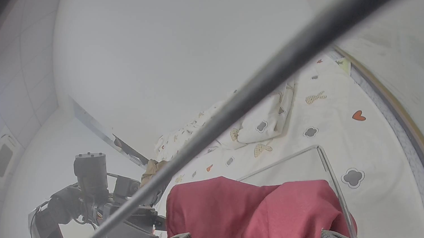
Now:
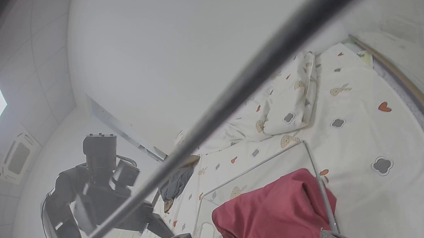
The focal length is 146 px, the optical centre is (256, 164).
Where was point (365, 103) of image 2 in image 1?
[339, 112]
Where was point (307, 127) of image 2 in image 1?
[280, 136]
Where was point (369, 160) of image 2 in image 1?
[339, 172]
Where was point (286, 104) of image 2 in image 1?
[260, 113]
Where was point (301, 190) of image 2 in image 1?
moved
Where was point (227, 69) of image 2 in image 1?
[207, 74]
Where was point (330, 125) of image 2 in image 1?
[303, 135]
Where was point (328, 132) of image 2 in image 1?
[300, 142]
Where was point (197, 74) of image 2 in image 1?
[177, 79]
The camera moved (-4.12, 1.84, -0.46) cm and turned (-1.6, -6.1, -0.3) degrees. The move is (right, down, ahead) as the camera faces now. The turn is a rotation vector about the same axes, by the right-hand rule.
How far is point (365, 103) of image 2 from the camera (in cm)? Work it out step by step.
Match in image 1: (339, 112)
Lens distortion: too large to triangulate
Depth ≈ 36.2 cm
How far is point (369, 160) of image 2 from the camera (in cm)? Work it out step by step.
Match in image 1: (339, 172)
Lens distortion: too large to triangulate
Depth ≈ 28.1 cm
